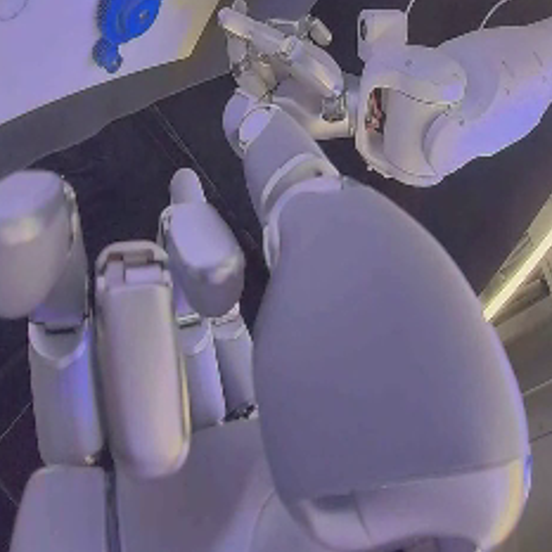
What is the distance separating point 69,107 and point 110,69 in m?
0.061

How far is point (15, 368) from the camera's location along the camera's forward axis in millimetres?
539

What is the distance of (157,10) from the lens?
0.714 feet

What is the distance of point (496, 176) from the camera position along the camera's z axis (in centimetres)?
100.4

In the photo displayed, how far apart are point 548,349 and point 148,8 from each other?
3314 millimetres

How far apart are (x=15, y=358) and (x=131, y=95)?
53.6 centimetres

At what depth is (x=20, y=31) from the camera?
138mm

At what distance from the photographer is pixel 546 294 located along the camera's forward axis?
242.1 centimetres

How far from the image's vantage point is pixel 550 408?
6.988ft

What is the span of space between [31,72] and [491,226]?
1370mm

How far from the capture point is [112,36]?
203 millimetres

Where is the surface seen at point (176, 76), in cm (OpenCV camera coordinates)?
(-13.9, -21.7, 39.2)

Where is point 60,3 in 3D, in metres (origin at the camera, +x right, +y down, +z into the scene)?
(-0.145, -0.139, 0.150)

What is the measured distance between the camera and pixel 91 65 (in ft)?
0.744

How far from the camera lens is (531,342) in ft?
7.854

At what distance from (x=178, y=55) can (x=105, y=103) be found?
11.1 cm

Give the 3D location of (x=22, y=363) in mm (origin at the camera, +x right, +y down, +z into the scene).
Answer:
(-537, 165, 553)

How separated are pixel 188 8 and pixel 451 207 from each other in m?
1.061
